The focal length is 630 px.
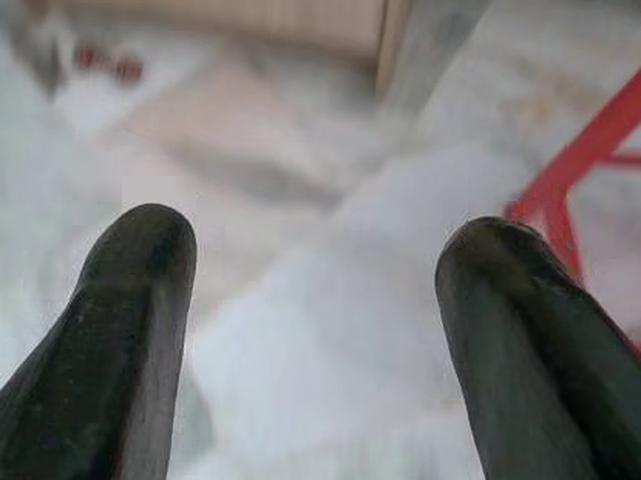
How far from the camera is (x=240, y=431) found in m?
0.685

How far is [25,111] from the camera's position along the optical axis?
0.865 meters

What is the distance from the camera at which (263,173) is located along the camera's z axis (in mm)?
833

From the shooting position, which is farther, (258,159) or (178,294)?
(258,159)

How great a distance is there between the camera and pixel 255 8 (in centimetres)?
79.5

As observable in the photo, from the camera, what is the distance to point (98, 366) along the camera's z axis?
6.2cm

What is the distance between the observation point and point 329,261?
783 millimetres

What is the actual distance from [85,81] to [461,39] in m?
0.560

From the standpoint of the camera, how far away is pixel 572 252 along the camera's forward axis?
25.83 inches

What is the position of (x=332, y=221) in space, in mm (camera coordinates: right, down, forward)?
(14, -24, 808)

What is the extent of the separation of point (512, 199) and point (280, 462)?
1.447 ft

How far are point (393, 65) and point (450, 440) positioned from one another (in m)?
0.494

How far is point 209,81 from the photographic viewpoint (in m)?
0.896

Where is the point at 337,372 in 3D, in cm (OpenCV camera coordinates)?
(1.8, 15.1, 71.8)

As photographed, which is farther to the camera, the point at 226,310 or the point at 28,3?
the point at 28,3

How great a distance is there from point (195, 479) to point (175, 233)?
63.1 centimetres

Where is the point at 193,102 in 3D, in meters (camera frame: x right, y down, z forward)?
(-0.183, -0.197, 0.879)

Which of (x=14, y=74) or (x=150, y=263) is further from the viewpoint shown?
(x=14, y=74)

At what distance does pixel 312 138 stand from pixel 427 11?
29.1cm

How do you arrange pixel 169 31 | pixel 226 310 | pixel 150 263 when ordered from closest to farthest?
1. pixel 150 263
2. pixel 226 310
3. pixel 169 31

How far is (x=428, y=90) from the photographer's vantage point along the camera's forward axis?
89.7 centimetres

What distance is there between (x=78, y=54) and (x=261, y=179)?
359mm

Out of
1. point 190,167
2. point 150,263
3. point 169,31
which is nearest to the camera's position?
point 150,263
